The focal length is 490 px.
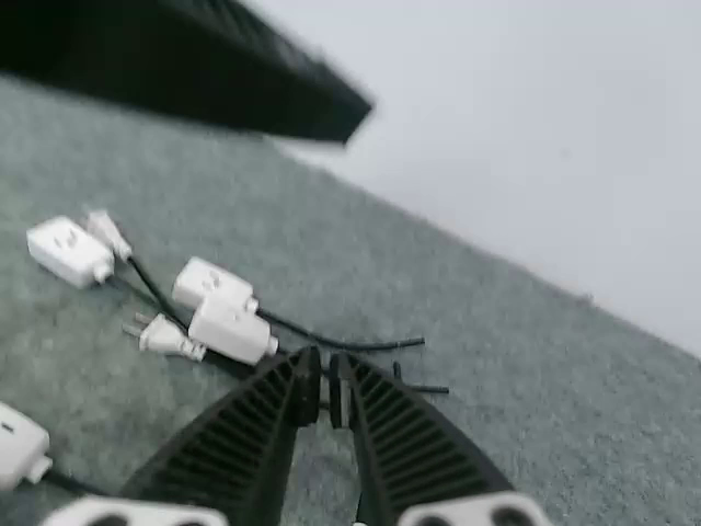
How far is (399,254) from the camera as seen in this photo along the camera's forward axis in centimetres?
46.1

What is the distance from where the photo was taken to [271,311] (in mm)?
364

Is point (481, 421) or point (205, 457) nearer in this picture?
point (205, 457)

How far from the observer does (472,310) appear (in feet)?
1.45

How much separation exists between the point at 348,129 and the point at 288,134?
1.14 inches

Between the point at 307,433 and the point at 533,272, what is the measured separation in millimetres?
313

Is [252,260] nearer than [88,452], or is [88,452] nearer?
[88,452]

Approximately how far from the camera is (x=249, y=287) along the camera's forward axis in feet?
1.15

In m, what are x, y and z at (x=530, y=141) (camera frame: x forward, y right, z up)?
(0.444, 0.152, 0.109)

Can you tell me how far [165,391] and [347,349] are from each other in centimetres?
12.7

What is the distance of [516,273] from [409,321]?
6.23 inches

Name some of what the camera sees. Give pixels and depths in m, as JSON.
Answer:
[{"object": "two-prong plug", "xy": [167, 336], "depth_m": 0.308}]

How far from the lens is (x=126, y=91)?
144 mm

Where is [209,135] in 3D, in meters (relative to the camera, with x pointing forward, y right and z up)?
(0.497, -0.152, 0.129)

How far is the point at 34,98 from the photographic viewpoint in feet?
1.47

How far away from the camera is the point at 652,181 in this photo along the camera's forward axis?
0.43m

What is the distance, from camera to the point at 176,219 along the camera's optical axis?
39.9cm

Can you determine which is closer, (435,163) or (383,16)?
(383,16)
